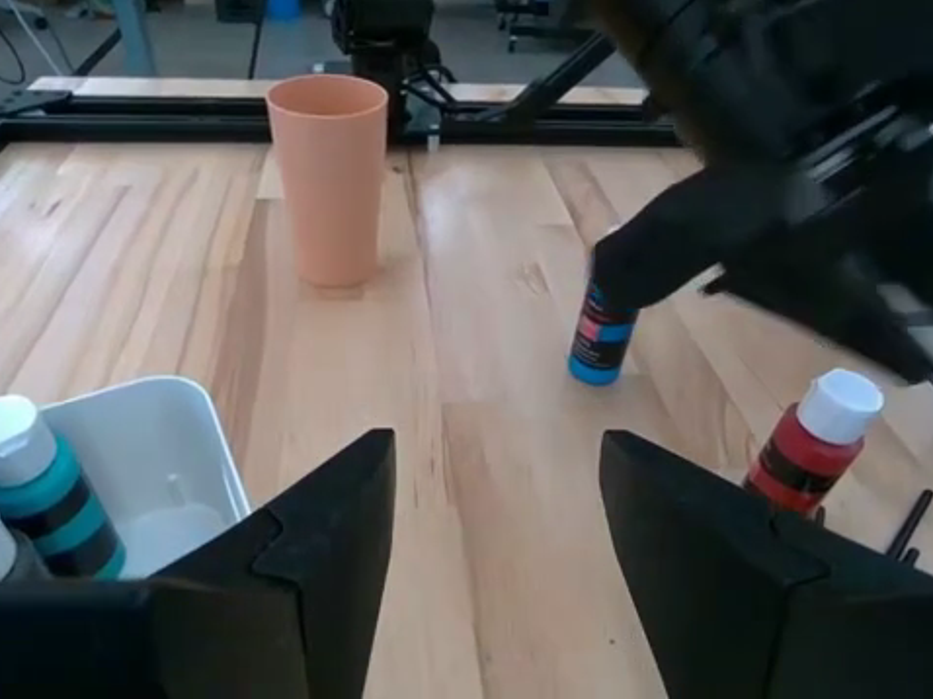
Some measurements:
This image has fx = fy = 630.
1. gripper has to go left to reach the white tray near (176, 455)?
Yes
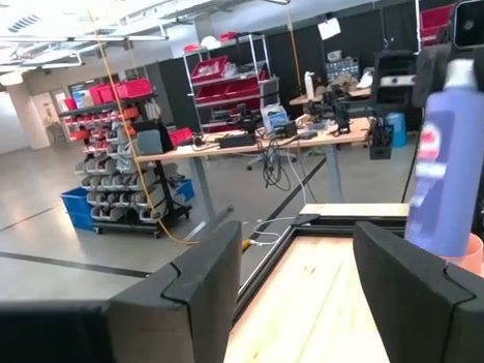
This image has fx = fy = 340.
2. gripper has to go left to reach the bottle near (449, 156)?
No
